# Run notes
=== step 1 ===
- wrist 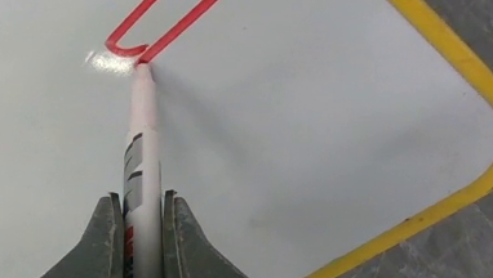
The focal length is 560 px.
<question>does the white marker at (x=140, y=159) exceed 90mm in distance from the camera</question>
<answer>Yes.</answer>
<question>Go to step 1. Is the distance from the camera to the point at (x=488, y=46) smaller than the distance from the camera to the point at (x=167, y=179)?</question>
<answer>No.</answer>
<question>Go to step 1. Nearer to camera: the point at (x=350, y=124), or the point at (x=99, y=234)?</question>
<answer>point at (x=99, y=234)</answer>
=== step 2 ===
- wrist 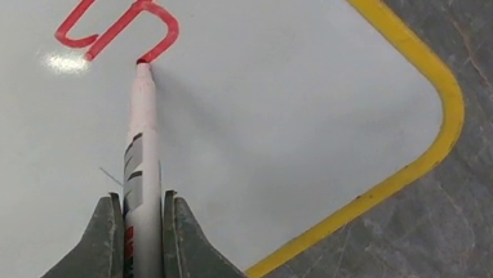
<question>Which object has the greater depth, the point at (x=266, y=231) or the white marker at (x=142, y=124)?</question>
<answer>point at (x=266, y=231)</answer>
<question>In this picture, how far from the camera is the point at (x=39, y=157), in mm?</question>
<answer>201</answer>
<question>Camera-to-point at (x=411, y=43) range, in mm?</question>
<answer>172</answer>
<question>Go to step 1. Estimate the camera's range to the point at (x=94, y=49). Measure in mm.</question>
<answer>182</answer>
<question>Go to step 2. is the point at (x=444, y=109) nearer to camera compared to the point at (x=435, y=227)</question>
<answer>Yes.</answer>
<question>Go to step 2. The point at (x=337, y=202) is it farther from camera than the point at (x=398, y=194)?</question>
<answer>No.</answer>
